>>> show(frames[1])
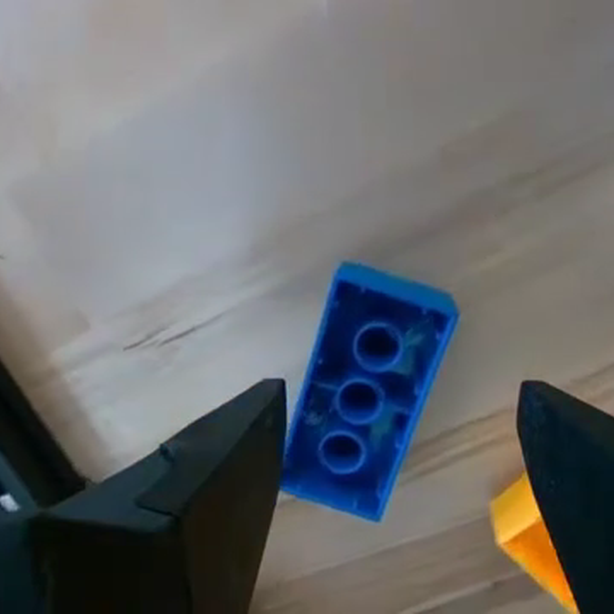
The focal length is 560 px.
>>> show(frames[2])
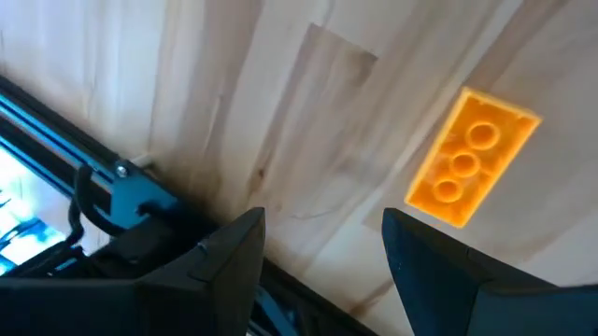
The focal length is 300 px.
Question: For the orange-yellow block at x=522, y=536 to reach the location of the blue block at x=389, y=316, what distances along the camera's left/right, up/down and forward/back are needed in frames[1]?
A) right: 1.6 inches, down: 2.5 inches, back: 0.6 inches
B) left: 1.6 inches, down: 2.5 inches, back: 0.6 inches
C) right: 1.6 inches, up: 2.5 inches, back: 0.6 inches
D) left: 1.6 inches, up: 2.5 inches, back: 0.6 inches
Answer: D

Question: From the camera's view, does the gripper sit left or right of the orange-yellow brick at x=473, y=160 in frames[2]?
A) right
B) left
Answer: B

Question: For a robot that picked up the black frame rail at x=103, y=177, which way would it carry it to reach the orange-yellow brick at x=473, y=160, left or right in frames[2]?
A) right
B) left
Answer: A

